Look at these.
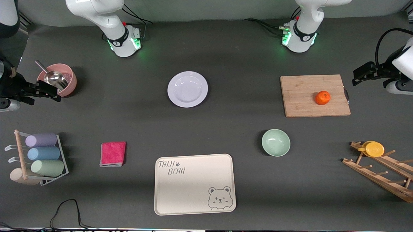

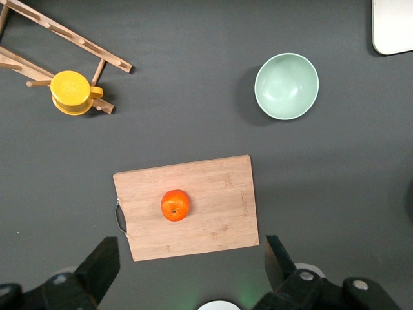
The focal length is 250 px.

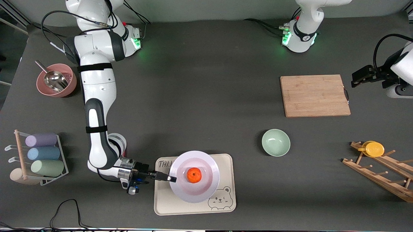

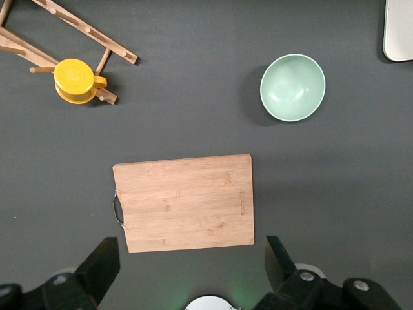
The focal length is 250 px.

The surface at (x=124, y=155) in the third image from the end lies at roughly 60 cm from the camera.
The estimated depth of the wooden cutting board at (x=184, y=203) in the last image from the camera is 61 cm.
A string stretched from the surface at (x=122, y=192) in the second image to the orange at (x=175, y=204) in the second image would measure 14 cm.
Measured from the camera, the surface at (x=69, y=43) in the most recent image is 54 cm away.
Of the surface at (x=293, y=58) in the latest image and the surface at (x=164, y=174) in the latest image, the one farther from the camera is the surface at (x=164, y=174) in the latest image.
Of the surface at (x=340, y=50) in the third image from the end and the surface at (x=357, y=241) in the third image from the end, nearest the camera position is the surface at (x=340, y=50) in the third image from the end.
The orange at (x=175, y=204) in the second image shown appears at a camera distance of 56 cm.
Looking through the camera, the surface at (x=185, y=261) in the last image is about 67 cm away.
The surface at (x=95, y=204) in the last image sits 63 cm from the camera.
